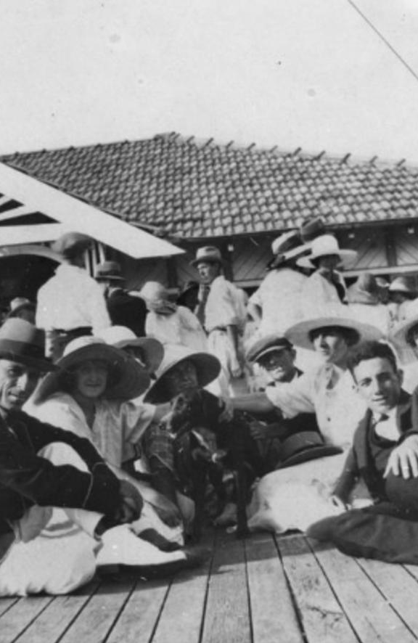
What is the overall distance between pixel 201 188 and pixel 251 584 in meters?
8.41

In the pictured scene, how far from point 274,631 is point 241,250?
7.35 m

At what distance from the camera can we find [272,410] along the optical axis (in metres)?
5.21

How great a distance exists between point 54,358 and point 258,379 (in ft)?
4.93

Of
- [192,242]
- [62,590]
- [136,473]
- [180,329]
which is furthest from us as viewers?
[192,242]

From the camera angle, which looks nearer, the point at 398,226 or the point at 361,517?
the point at 361,517

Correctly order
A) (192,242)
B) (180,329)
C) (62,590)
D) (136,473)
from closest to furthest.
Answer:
(62,590)
(136,473)
(180,329)
(192,242)

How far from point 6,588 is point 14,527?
308mm

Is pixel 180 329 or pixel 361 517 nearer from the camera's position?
pixel 361 517

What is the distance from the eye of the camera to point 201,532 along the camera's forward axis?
16.0ft

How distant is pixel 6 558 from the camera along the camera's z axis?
397cm

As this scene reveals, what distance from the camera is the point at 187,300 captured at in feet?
22.9

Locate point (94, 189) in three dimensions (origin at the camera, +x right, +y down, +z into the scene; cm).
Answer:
(-179, -208, 1198)

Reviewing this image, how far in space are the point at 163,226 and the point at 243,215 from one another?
1.09 m

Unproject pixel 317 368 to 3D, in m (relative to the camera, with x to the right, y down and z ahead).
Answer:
(0.72, 0.31, 5.07)

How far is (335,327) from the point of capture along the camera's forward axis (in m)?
5.02

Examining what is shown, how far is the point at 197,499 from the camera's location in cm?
487

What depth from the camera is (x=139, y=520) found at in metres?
4.31

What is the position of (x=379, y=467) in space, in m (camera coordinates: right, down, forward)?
(0.99, 0.85, 4.42)

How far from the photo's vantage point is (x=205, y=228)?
1005 cm

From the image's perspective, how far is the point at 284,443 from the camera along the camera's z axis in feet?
16.7

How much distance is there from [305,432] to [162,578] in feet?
4.91

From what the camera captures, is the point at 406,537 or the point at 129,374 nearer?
the point at 406,537
